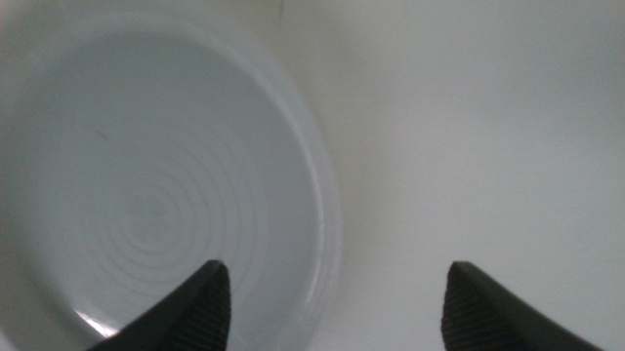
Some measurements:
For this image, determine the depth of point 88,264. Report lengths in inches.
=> 9.1
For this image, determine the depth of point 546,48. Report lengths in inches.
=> 6.7
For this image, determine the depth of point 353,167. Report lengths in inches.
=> 7.5
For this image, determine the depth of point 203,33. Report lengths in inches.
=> 7.7
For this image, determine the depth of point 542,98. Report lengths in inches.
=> 6.8
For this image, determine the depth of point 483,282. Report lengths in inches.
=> 4.0
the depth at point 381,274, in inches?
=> 7.7
